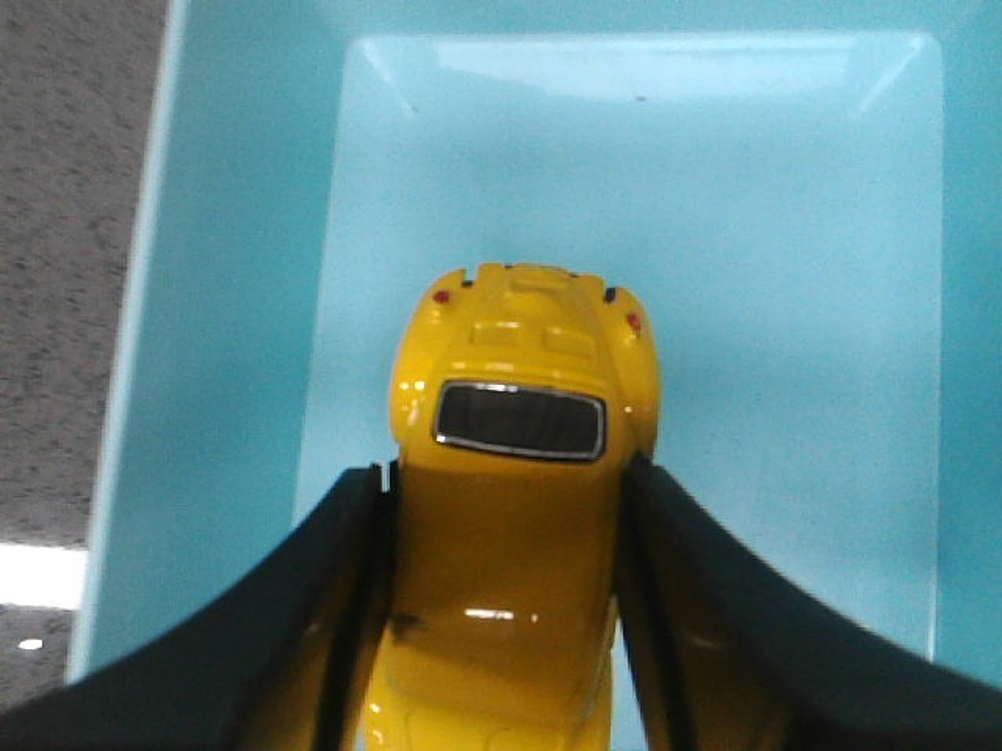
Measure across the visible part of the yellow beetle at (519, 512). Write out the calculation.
Physical size ≈ 3.3 cm
Edge pixels: (402, 503), (617, 521)
Apparent size = √((617 - 402)² + (521 - 503)²) = 216 px
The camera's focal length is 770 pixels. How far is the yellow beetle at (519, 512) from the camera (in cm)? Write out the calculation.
Distance from the camera = focal length · physical size / apparent size = 770 · 3.3 / 216 = 11.8 cm
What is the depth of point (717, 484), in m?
0.264
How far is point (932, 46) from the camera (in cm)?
26.8
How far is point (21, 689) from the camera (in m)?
0.288
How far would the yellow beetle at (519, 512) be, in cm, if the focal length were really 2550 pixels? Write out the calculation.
Distance from the camera = focal length · physical size / apparent size = 2550 · 3.3 / 216 = 39.0 cm
